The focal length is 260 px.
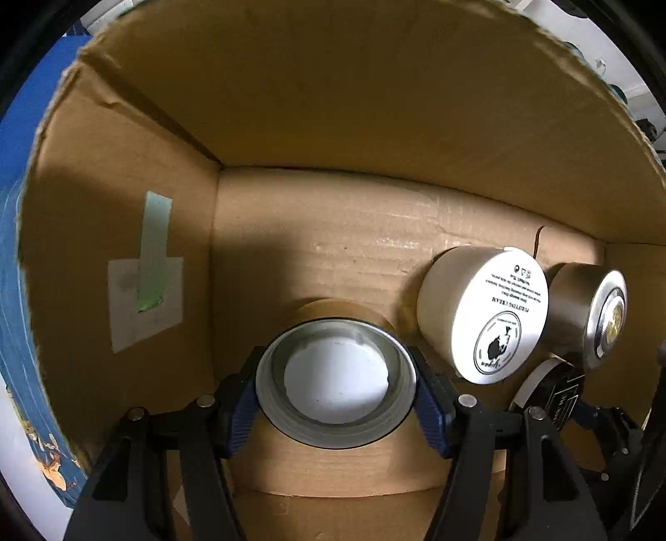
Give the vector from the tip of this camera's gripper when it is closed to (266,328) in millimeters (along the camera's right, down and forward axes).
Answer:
(-37, -9, 3)

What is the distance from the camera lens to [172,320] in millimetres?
94

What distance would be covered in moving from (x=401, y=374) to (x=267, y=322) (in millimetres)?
75

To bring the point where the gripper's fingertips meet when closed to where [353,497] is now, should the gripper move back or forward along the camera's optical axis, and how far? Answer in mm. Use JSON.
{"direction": "forward", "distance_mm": 23}

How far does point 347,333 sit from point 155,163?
100mm

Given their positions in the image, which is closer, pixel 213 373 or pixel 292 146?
pixel 292 146

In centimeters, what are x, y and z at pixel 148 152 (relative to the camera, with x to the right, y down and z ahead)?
(-6.4, -4.4, 6.1)

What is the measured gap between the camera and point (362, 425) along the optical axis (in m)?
0.097

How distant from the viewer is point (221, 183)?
0.122 metres

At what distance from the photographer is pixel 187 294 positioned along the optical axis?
0.347 feet

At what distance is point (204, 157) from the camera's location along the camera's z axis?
9.9 centimetres

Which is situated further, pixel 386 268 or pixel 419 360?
pixel 386 268

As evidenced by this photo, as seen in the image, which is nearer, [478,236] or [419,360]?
[419,360]

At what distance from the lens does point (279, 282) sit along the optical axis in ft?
0.430

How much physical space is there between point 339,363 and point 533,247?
0.483 feet

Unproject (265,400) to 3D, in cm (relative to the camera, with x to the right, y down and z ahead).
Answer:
(-2.8, 4.7, 9.2)

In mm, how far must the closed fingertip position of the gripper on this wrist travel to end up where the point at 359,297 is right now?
29

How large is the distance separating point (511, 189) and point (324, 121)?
4.02 inches

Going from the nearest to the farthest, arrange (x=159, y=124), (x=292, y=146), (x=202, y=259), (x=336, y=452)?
(x=159, y=124), (x=292, y=146), (x=202, y=259), (x=336, y=452)

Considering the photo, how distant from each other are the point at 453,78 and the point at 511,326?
0.105m

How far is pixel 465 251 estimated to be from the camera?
11.3 centimetres

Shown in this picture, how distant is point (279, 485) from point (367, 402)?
0.134 m

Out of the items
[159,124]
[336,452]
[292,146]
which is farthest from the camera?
[336,452]

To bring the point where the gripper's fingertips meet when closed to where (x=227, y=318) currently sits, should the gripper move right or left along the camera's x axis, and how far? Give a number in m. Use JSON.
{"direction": "left", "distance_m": 0.059}

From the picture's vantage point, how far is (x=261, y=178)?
0.123 metres

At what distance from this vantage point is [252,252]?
12.8 cm

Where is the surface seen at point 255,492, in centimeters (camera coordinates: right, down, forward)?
(-6.6, 17.5, 15.0)
